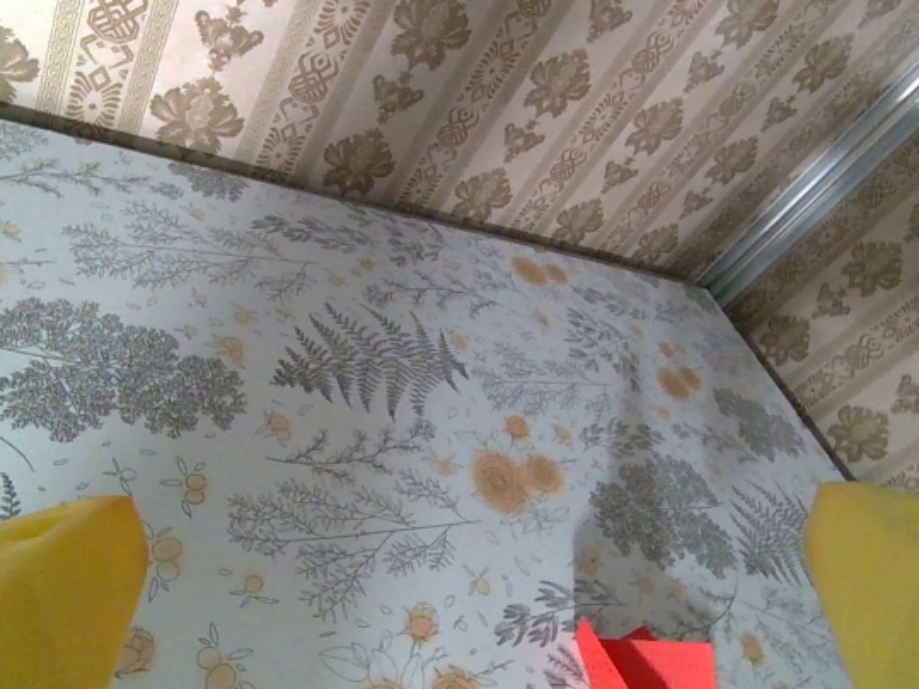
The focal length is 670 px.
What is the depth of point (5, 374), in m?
0.32
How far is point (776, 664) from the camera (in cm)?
46.1
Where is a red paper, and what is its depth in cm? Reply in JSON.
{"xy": [635, 662], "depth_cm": 35.9}
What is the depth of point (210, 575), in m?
0.31
